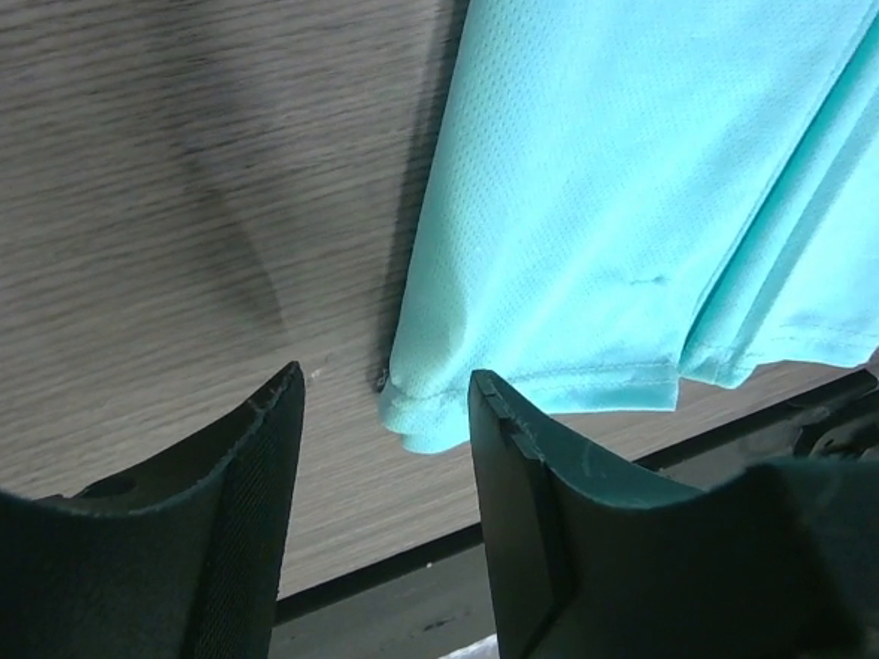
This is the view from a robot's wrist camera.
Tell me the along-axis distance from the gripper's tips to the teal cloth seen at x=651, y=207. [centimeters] Approximately 4.7 cm.
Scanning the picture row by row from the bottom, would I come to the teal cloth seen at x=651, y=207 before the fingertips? No.
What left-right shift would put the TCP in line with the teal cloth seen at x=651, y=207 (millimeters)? Just about 75 mm to the right.
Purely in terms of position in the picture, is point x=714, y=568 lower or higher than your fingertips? Point x=714, y=568 is lower in the picture.
